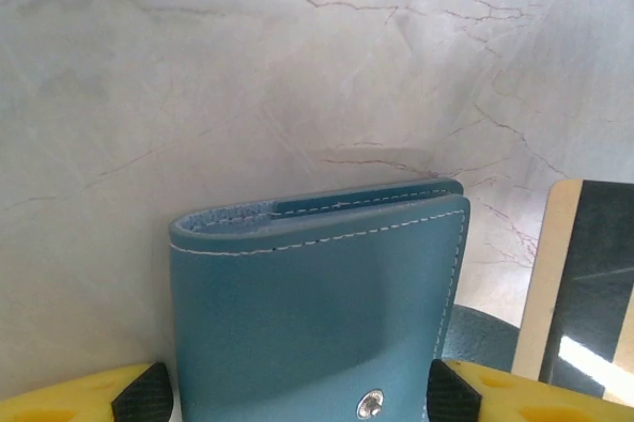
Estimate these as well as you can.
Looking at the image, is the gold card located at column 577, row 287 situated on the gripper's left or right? From what I can see, right.
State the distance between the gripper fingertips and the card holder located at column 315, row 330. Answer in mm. I estimate 13 millimetres.
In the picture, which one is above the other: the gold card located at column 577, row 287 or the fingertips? The gold card located at column 577, row 287 appears above the fingertips in the picture.
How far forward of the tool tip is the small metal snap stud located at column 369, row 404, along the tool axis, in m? Around 0.008 metres to go.
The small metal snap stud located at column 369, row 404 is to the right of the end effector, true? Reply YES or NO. YES.
